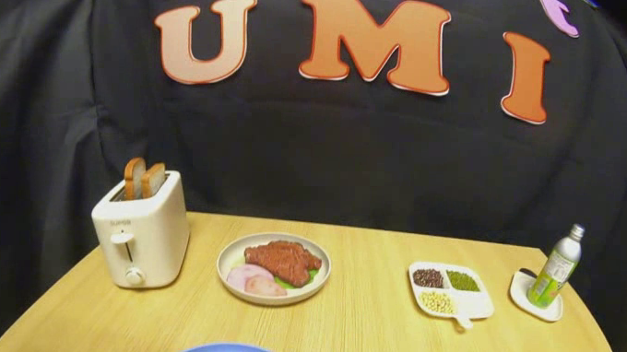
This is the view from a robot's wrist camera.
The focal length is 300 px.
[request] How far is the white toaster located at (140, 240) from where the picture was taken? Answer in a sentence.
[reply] From where the picture was taken, the white toaster located at (140, 240) is about 15.3 inches away.
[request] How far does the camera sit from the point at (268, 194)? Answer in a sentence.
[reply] The point at (268, 194) appears at a camera distance of 32.5 inches.
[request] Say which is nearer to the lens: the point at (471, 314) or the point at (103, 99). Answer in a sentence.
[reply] Between the point at (471, 314) and the point at (103, 99), the one more in the foreground is the point at (471, 314).
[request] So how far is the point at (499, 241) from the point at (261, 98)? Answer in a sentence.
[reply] The point at (499, 241) and the point at (261, 98) are 31.3 inches apart.
